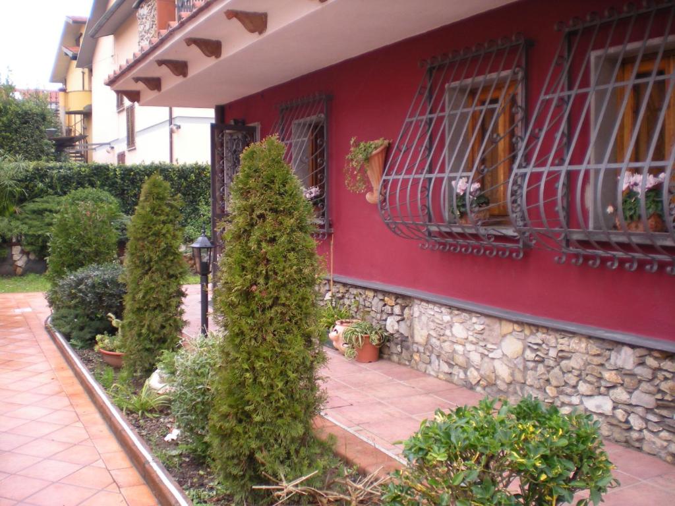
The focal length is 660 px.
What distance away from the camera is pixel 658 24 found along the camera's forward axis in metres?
4.05

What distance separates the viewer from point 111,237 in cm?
910

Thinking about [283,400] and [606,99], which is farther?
[606,99]

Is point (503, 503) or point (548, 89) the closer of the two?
point (503, 503)

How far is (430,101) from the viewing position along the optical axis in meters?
6.05

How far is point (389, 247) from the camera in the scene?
269 inches

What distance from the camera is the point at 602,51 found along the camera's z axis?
175 inches

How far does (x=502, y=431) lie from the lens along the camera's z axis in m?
2.52

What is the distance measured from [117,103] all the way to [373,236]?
18354 mm

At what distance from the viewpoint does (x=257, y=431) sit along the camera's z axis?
3.44 metres

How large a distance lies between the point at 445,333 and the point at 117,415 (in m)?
2.85

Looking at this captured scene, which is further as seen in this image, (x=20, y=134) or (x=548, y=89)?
(x=20, y=134)

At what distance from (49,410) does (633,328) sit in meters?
4.78

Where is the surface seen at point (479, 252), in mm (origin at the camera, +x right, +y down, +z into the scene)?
(1196, -3, 5555)

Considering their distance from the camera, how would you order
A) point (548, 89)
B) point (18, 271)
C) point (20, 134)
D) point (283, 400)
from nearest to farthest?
point (283, 400), point (548, 89), point (18, 271), point (20, 134)

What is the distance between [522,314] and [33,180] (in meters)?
13.6

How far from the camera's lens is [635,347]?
414cm

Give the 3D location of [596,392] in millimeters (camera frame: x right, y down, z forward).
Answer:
(1721, 928, 4391)

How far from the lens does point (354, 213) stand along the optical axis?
7.47 meters

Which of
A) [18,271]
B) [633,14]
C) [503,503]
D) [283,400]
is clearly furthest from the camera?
[18,271]

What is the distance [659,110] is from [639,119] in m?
0.37

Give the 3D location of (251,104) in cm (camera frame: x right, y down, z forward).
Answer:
(-131, -227, 1006)

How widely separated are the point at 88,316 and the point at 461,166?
4.96m
